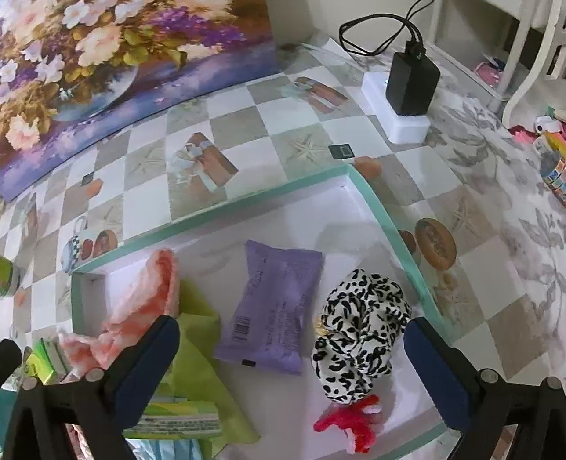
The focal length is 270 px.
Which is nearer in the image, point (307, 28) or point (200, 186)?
point (200, 186)

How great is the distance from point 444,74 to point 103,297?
59.5 cm

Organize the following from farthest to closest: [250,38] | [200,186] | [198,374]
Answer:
[250,38], [200,186], [198,374]

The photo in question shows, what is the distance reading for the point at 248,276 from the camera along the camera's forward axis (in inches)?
8.75

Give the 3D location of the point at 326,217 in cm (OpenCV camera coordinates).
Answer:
(3.9, -1.1, 24.0)

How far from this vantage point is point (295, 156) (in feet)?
0.915

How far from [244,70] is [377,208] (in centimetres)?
29.3

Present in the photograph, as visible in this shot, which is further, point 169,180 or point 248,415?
point 169,180

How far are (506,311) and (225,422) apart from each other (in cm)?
26.5

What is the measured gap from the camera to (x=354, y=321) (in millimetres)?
158

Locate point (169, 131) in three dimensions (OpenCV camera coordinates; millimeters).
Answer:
(-153, -134, 325)

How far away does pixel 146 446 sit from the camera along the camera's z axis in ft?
0.448

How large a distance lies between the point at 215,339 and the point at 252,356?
35mm

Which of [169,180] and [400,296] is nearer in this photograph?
[400,296]

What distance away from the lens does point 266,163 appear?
27.8 centimetres

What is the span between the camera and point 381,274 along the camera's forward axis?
19.3cm

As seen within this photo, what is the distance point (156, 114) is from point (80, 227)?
0.202 metres

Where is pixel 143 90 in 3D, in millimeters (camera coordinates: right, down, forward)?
(-209, -209, 325)

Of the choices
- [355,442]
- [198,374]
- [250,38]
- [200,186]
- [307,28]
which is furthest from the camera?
[307,28]

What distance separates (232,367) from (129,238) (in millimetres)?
172

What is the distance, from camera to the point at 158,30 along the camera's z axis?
0.875 feet

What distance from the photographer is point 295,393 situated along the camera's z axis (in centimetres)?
17.6

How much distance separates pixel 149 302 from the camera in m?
0.177
